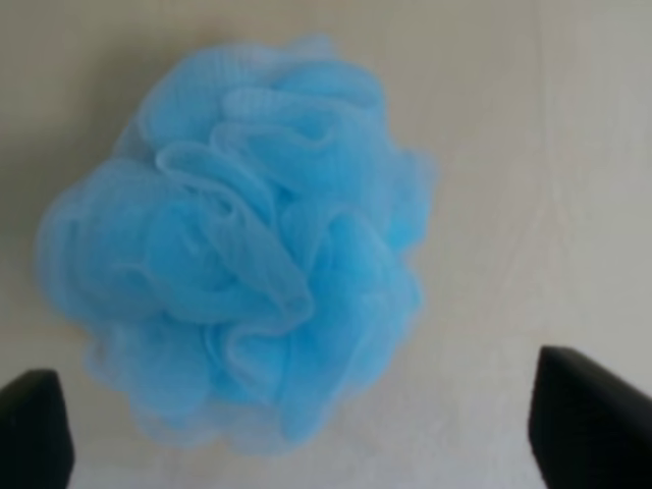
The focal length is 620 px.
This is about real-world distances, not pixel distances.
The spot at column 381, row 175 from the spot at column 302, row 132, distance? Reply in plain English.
I get 32 mm.

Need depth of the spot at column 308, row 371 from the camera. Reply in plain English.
Maybe 200 mm.

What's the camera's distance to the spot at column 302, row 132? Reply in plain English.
197 mm.

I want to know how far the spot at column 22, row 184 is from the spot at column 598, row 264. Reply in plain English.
Approximately 274 mm.

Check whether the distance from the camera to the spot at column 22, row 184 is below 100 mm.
Nope

